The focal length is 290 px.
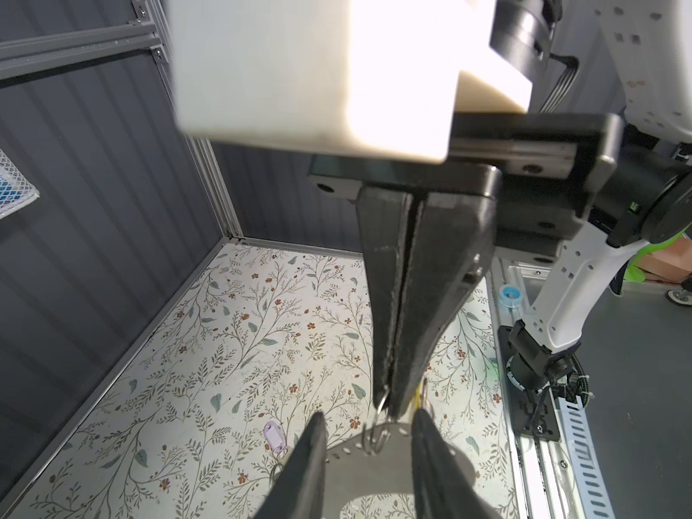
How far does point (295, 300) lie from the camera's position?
687 mm

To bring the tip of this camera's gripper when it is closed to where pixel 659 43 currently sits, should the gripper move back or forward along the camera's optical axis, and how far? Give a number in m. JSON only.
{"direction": "forward", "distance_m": 0.060}

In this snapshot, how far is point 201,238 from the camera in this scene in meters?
0.814

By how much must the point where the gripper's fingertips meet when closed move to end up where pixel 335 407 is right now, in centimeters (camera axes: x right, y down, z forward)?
(-2.3, 19.2, 41.6)

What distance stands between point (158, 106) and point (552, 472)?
954 millimetres

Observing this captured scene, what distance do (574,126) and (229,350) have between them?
0.641m

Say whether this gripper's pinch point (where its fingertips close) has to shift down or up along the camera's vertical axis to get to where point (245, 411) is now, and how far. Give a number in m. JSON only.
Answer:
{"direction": "down", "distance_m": 0.197}

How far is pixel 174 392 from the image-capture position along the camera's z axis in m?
0.552

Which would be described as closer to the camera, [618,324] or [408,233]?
[408,233]

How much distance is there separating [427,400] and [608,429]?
297 mm

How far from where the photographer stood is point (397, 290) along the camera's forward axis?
103mm

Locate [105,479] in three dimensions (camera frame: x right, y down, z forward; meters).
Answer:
(-0.358, 0.309, 0.464)

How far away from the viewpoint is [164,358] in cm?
60.3

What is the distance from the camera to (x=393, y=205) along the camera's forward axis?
9.8 cm

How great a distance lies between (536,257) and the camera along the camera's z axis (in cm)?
12.1

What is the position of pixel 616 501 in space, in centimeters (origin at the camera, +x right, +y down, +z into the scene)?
(38.7, 32.5, 38.8)

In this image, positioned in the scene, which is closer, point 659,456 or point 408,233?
point 408,233

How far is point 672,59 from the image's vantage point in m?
0.161

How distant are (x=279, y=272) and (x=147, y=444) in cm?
39.0

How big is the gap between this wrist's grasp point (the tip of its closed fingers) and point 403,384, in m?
0.019

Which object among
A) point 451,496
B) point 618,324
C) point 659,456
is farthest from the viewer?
point 618,324

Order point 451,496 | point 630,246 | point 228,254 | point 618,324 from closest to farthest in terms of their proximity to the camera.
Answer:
point 451,496 → point 630,246 → point 618,324 → point 228,254

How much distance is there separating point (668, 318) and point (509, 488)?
0.534m

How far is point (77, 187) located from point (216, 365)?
0.368m

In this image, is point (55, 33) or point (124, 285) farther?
point (124, 285)

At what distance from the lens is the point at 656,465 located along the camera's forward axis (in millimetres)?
412

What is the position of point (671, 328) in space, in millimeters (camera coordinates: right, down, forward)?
(688, 137, 565)
